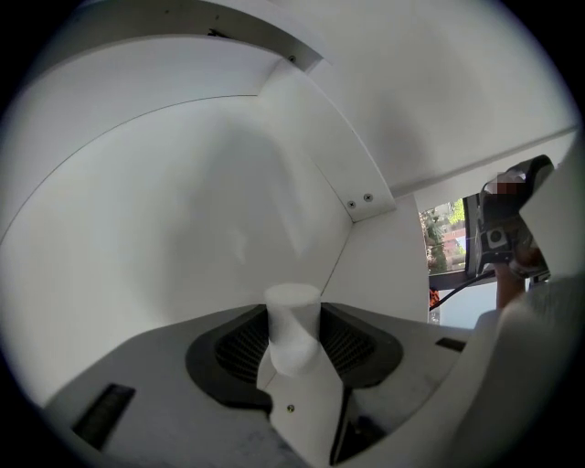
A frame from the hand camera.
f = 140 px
- Euclidean the drawer at [184, 229]–the surface at [406, 160] (mm): 616
- the surface at [230, 156] vs the drawer at [184, 229] farther: surface at [230, 156]
- nearer of the surface at [289, 353] and the surface at [224, 233]: surface at [289, 353]
- the surface at [406, 160] observed depth (mm): 372
- lens-to-surface at [397, 149] distance (mm): 372
